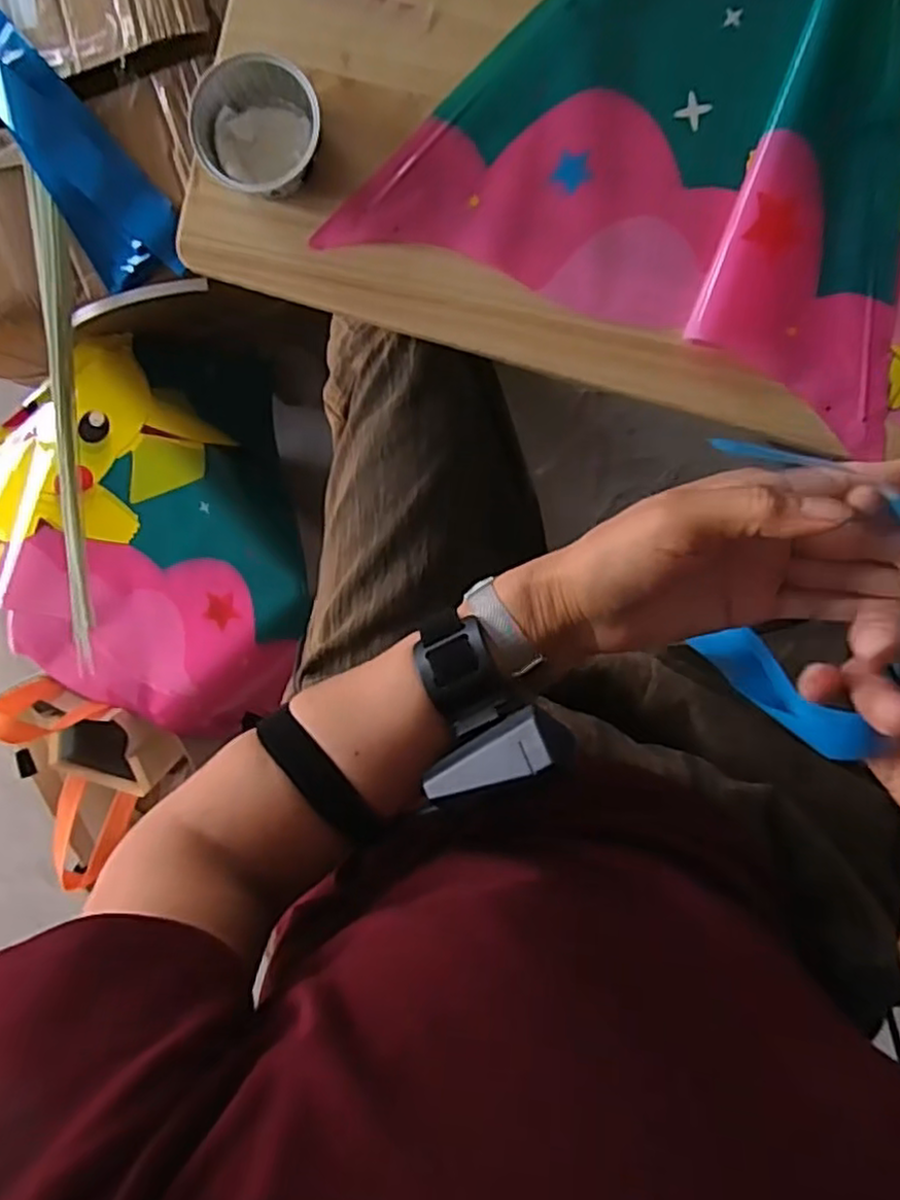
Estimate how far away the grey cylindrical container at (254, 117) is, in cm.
46.8
